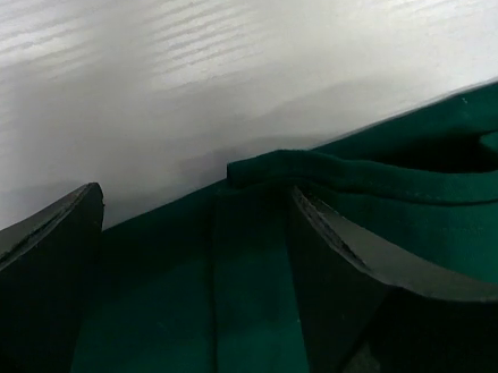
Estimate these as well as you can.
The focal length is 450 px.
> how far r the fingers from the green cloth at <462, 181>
I'd put it at 8.6 cm.
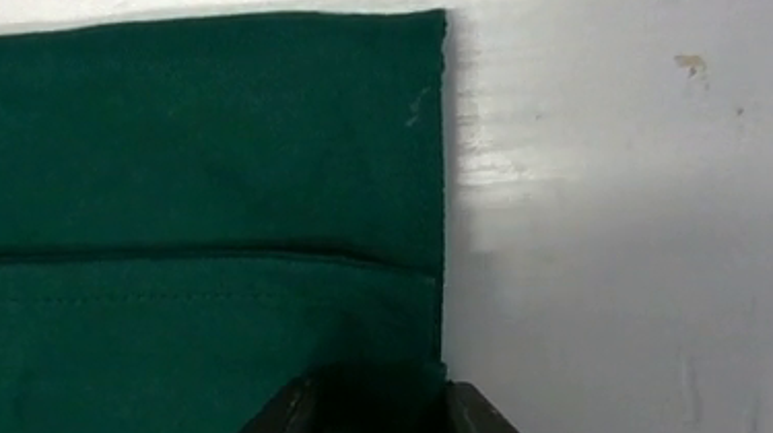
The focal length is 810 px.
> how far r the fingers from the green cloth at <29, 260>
I'd put it at 6.9 cm.
